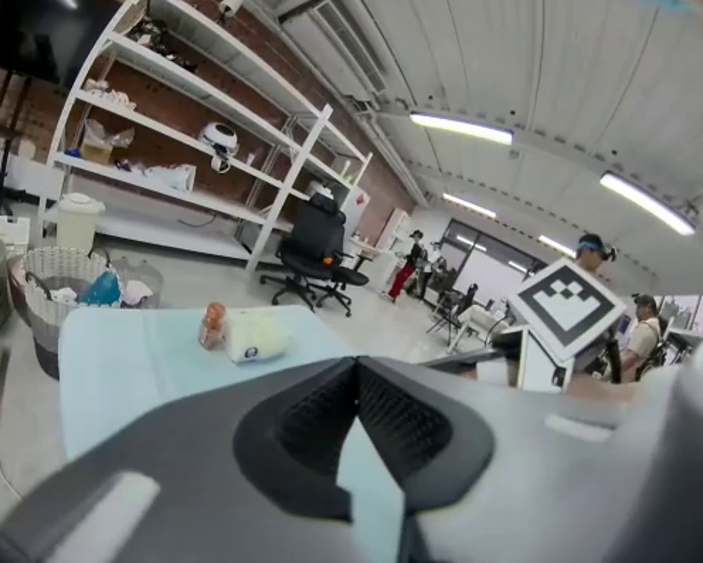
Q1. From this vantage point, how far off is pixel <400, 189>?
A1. 16.3 feet.

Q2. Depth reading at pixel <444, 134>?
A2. 8.6 feet.

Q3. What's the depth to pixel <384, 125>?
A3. 10.4 feet.

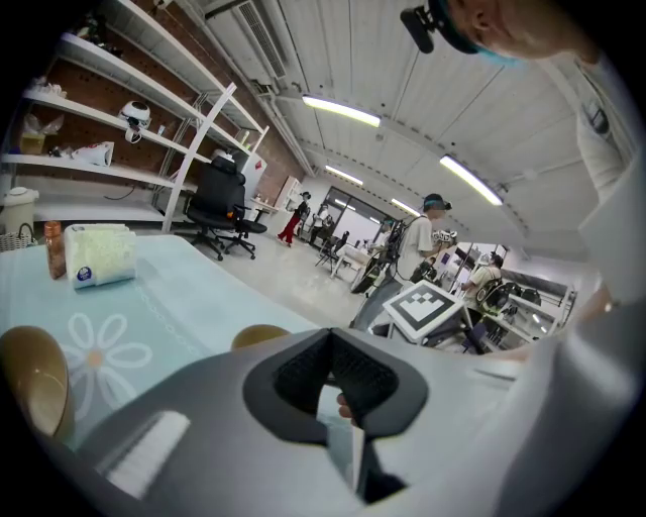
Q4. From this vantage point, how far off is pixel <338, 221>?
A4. 16.5 feet.

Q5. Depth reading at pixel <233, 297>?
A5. 1.0 feet.

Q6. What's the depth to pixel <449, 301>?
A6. 0.4 feet.

